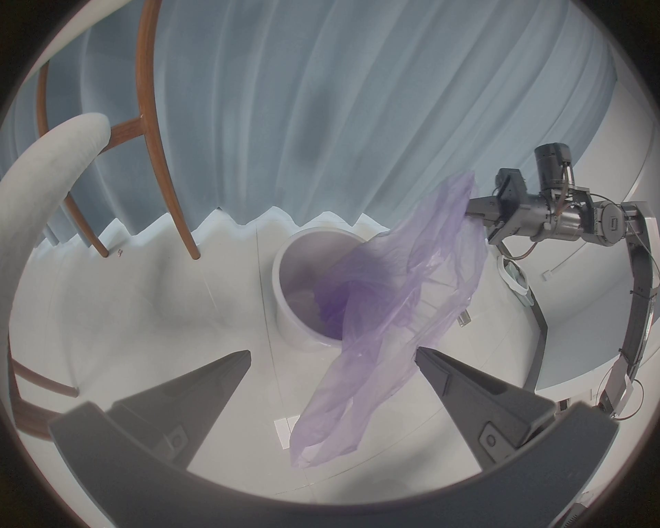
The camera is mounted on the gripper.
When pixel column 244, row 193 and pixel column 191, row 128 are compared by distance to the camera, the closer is pixel column 191, row 128.
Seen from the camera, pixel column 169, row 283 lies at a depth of 15.0 inches.
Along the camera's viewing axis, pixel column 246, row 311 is 16.9 inches out.
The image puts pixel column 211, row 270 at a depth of 17.8 inches.
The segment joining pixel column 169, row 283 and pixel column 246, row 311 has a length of 9.4 inches.
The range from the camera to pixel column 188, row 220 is 16.3 inches.
